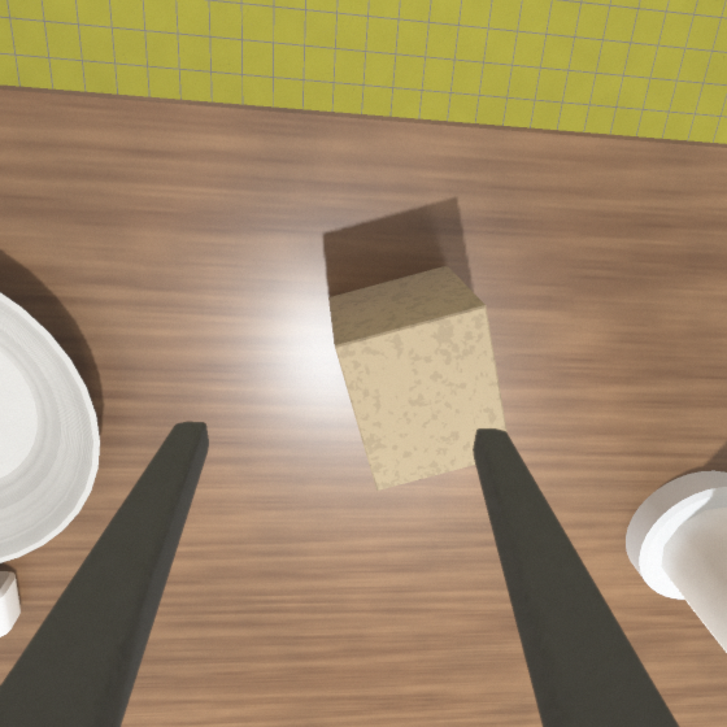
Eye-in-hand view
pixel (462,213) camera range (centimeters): 27.8
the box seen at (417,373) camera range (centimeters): 23.3
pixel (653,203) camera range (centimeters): 28.5
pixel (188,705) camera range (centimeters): 39.5
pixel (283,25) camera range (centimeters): 82.9
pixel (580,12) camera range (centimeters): 85.8
